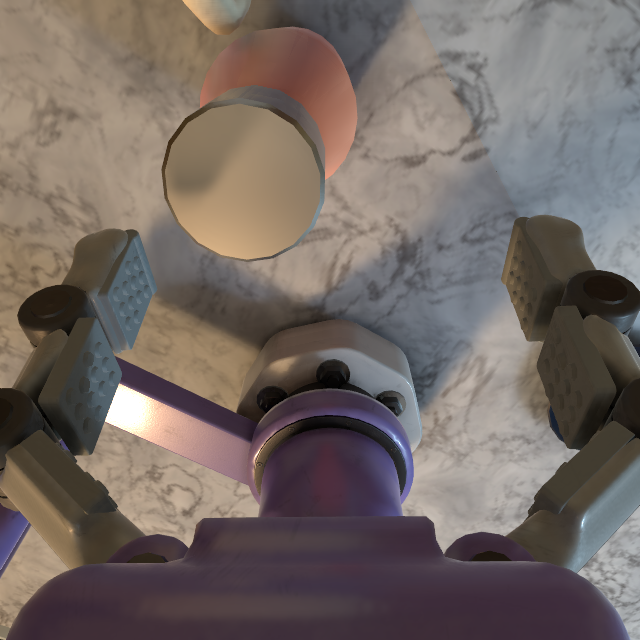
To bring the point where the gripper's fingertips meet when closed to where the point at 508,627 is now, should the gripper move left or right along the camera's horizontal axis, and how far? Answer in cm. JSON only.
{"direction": "right", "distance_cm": 1.6}

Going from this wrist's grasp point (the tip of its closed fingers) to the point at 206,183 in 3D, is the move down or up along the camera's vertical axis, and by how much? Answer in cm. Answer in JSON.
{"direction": "up", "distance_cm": 1.9}

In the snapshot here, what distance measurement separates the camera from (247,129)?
0.136 meters

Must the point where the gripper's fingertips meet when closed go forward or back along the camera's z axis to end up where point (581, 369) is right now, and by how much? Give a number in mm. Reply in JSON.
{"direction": "back", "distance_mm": 38}

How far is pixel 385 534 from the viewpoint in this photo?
0.207 ft

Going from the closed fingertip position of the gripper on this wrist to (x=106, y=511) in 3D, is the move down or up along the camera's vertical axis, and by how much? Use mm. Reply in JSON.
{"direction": "down", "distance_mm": 43}

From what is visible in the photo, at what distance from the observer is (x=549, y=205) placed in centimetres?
40.9

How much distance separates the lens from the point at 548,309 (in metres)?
0.111

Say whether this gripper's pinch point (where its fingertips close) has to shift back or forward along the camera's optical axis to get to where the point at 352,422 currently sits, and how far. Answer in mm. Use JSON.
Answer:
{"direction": "forward", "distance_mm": 246}

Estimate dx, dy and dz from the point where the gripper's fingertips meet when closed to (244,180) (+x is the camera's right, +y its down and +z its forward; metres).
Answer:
(-0.020, -0.019, 0.012)

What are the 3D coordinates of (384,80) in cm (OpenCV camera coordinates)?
(4.3, -15.8, 37.0)

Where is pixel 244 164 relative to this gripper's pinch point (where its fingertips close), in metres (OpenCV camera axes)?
(-0.020, -0.023, 0.010)

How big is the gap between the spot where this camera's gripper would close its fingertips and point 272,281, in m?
0.312

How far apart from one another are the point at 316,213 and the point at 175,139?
0.039m

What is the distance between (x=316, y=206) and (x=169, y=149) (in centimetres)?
3.9

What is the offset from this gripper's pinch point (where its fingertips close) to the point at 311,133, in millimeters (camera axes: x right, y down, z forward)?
(-3, -32, 15)

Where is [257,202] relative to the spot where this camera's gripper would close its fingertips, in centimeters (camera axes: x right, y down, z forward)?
(-1.7, -1.4, 1.5)

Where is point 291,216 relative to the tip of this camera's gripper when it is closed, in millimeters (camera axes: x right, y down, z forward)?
(-9, -11, 17)

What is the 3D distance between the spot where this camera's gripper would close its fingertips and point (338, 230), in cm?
29.4

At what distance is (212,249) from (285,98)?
0.153 ft
